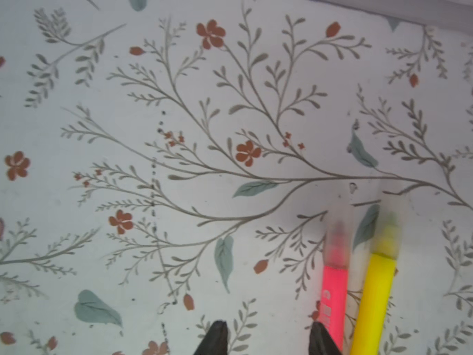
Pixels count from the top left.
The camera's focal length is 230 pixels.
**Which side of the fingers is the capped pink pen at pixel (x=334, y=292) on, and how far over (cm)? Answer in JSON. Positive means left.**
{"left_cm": -4}

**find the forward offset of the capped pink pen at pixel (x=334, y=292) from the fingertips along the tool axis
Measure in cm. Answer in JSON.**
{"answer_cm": 4}

